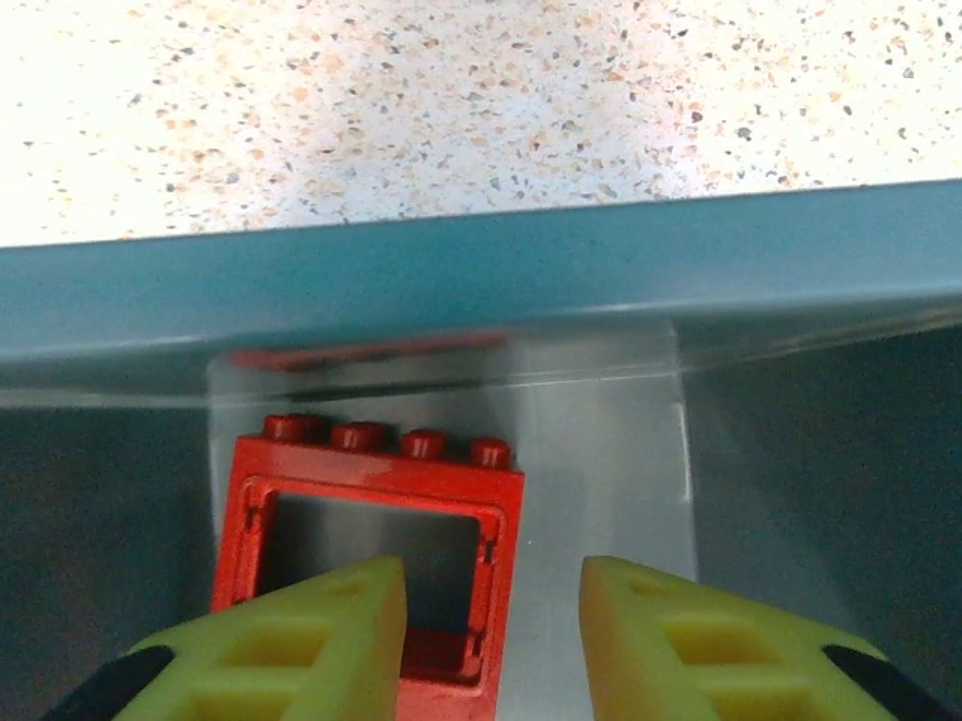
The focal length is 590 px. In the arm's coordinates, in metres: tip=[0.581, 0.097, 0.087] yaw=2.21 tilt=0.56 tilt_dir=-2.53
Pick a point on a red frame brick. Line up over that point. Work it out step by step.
Red frame brick: at (378, 496)
Where the gripper would land: (488, 543)
Gap right in the image: about -0.024 m
Gap up in the image: about 0.010 m
Image right, in the arm's axes = (cos(yaw), sin(yaw)) = (cos(2.21), sin(2.21)) = (-0.597, 0.803)
Image up, in the arm's axes = (-sin(yaw), cos(yaw)) = (-0.803, -0.597)
Move = gap right * image right + gap up * image up = -0.024 * (-0.597, 0.803) + 0.010 * (-0.803, -0.597) = (0.006, -0.025) m
Goal = tip + move = (0.581, 0.097) + (0.006, -0.025) = (0.587, 0.072) m
Distance to move = sqrt(0.006^2 + (-0.025)^2) = 0.026 m
Lined up already (within 0.02 m)? 0.026 >= 0.02, so no
